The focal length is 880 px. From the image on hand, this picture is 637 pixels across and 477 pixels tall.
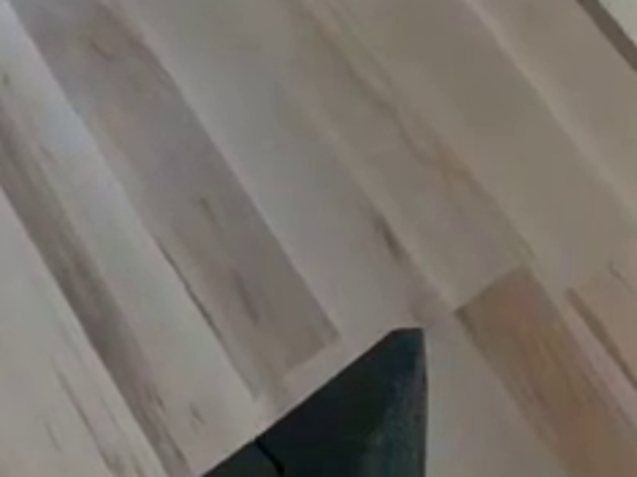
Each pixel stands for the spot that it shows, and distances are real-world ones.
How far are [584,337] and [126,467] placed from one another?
196 millimetres

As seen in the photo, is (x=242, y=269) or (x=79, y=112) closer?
(x=242, y=269)

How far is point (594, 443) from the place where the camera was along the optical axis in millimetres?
350

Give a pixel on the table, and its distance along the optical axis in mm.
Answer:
(9, 266), 409 mm

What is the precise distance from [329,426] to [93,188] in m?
0.351

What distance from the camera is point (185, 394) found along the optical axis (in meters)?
0.382

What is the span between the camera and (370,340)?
376mm

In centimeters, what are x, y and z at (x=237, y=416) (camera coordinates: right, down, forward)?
(-3.1, 7.3, 37.6)

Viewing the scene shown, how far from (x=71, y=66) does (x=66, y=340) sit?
0.419 feet

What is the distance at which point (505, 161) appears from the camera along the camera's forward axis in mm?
387

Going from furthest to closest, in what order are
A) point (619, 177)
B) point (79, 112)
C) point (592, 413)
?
point (79, 112), point (619, 177), point (592, 413)

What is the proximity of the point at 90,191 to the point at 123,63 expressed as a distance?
63mm

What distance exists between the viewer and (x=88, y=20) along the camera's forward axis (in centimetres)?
43.7

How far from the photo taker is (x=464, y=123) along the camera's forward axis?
1.293 ft

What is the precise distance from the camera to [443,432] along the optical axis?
36.1cm

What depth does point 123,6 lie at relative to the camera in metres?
0.436

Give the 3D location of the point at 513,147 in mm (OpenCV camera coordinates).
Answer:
(89, -41, 388)

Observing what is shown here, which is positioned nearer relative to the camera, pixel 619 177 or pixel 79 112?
pixel 619 177
